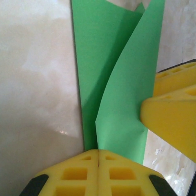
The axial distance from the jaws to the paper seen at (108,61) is thirty-one millimetres.
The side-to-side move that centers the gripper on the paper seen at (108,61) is six millimetres to the right.
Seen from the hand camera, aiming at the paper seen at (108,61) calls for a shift up.
